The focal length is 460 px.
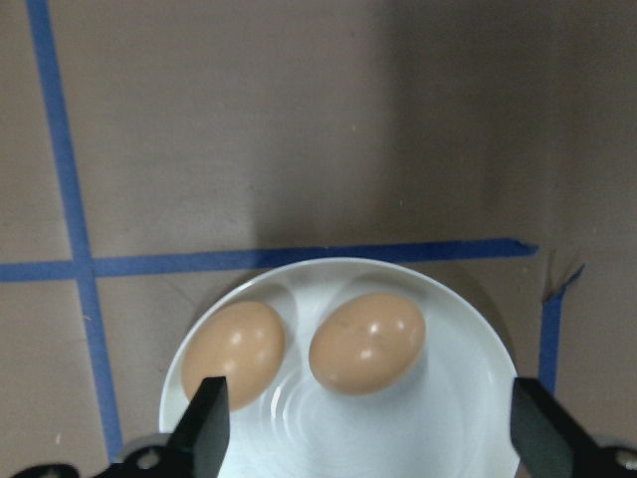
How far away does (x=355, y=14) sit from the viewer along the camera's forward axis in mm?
221

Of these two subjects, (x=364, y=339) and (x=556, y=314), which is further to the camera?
(x=556, y=314)

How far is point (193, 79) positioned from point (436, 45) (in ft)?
0.394

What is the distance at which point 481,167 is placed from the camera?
236mm

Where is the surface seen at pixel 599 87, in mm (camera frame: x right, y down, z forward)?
(137, -76, 228)

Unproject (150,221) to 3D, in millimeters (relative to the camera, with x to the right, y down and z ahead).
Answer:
(-91, -9, 243)

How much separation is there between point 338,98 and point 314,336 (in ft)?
0.398

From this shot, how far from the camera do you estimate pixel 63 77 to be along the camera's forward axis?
227mm

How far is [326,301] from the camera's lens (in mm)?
245

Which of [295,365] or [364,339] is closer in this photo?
[364,339]

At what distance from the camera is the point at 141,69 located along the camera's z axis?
0.743ft

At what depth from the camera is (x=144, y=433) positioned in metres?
0.268

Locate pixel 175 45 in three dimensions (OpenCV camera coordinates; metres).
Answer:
(-0.072, -0.094, 0.224)

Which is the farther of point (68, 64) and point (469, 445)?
point (469, 445)

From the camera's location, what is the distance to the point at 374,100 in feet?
0.753

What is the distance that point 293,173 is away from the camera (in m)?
0.237

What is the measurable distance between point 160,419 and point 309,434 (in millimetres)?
82

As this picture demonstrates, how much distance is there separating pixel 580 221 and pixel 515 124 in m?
0.063

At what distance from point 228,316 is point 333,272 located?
0.057m

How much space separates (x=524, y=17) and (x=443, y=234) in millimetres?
112

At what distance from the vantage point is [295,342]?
0.249m
